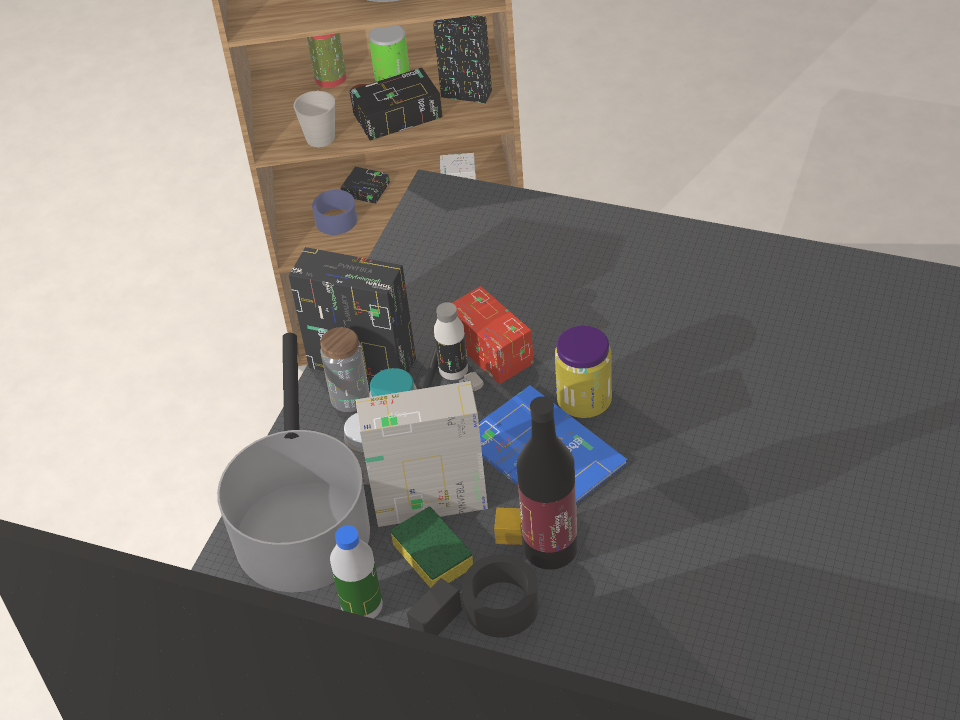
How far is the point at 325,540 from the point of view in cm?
213.0

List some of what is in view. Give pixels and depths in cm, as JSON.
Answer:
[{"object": "bottle", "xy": [547, 492], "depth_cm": 206.7}]

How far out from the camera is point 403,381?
90.17 inches

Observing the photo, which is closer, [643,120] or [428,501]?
[428,501]

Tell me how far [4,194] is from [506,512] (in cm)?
227.6

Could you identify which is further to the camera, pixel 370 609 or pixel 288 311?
pixel 288 311

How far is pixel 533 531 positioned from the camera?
2139 millimetres

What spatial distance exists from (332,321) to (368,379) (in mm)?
125

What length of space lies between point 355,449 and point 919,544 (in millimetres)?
793

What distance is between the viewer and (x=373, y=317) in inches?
92.23

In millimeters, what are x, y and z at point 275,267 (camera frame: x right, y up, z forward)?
(-427, 193, 3318)

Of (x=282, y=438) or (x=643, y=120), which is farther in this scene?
(x=643, y=120)

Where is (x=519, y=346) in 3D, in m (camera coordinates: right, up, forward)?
(0.060, 0.020, 2.407)

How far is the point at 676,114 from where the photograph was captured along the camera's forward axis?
13.290 feet

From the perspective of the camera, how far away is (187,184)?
399.7 cm

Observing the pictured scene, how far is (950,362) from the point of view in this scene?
2.400 m

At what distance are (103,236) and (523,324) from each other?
179.1 cm

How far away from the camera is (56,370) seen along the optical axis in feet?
11.762
